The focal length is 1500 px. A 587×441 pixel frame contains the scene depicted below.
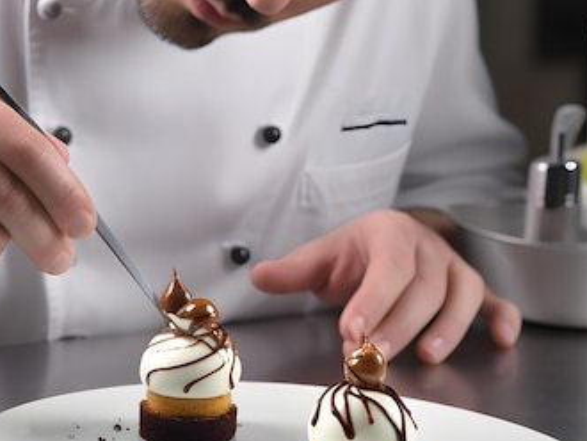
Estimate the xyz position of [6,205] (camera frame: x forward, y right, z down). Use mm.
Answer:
(1053, -203, -11)

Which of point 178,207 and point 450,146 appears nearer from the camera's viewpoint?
point 178,207

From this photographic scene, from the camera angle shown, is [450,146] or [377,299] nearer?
[377,299]

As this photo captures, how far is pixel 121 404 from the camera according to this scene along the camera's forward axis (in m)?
1.15

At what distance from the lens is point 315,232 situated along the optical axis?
1.69 meters

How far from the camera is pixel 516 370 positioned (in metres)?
1.36

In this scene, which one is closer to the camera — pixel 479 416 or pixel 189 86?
pixel 479 416

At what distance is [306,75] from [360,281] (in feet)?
0.95

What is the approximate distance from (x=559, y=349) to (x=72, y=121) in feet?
1.75

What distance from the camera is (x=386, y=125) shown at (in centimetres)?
173

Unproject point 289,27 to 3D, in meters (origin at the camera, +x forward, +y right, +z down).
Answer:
(1.65, 0.00, -0.21)

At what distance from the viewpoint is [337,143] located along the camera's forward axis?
5.55 feet

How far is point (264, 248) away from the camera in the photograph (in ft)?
5.46

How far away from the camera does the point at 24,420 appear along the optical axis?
1.08 metres

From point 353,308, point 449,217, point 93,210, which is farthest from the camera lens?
point 449,217

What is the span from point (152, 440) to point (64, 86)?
0.53 meters

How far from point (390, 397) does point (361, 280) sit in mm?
453

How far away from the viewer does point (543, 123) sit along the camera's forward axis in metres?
2.67

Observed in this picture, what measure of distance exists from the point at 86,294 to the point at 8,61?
0.83ft

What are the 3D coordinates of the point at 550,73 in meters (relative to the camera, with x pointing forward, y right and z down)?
(2.64, 0.45, -0.26)

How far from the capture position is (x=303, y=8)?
138 centimetres

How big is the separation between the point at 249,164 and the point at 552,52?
3.77ft

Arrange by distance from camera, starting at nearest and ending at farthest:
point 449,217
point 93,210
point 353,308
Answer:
point 93,210
point 353,308
point 449,217
